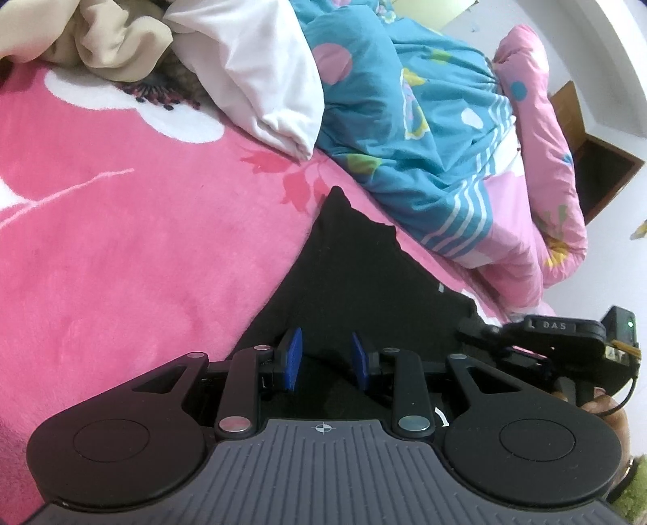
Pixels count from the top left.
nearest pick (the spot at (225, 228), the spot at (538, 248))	The spot at (225, 228).
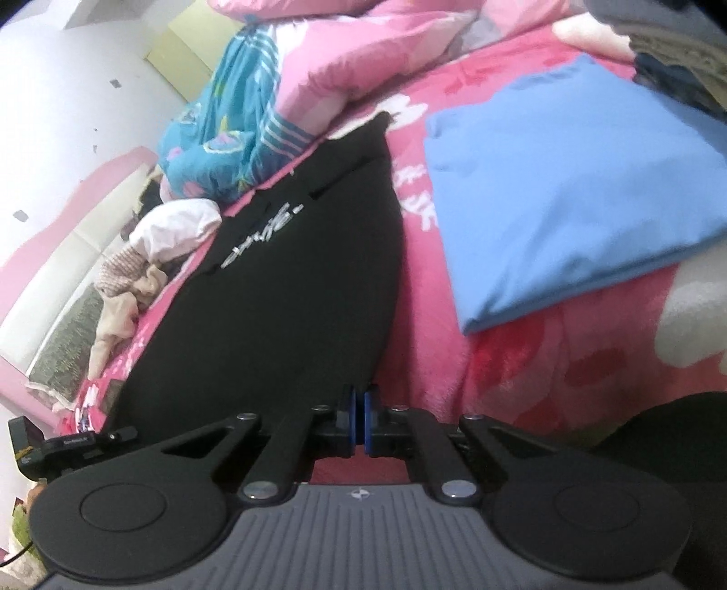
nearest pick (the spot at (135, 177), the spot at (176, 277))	The spot at (176, 277).
